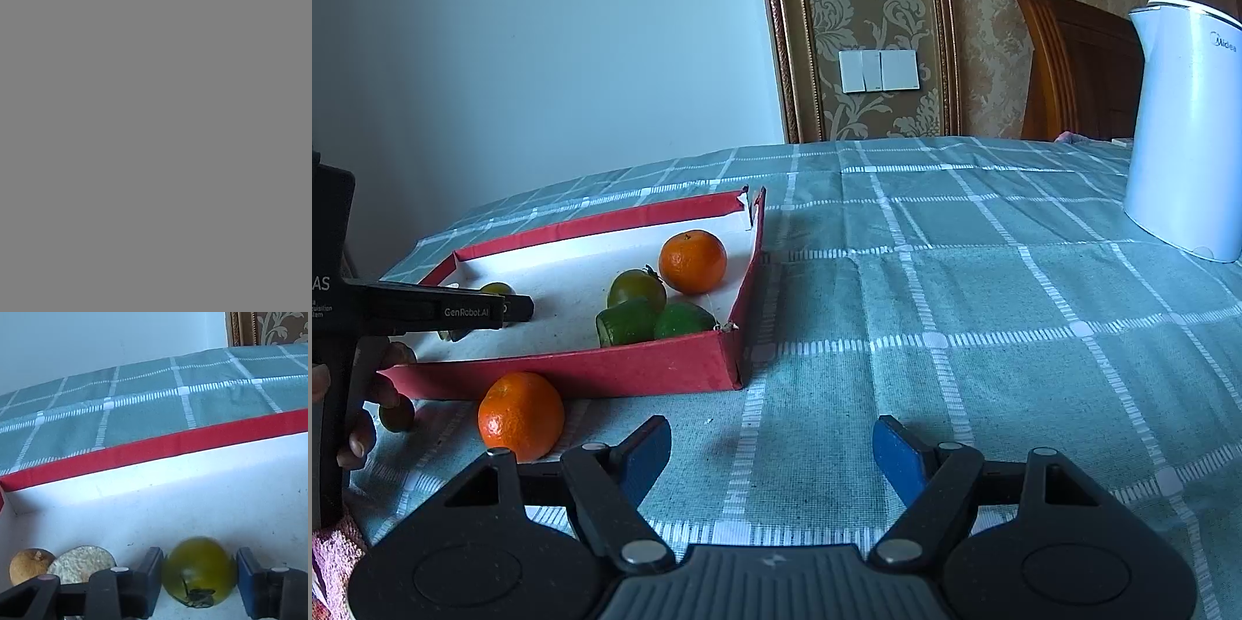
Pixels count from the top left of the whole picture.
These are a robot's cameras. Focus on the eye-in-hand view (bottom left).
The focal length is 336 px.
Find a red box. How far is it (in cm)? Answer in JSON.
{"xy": [130, 451], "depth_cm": 22.9}
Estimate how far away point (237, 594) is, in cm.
15.9
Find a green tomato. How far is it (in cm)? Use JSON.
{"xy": [200, 571], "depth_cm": 13.9}
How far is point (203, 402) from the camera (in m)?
0.366
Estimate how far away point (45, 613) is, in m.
0.073
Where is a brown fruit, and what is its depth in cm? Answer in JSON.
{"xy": [29, 565], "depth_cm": 15.2}
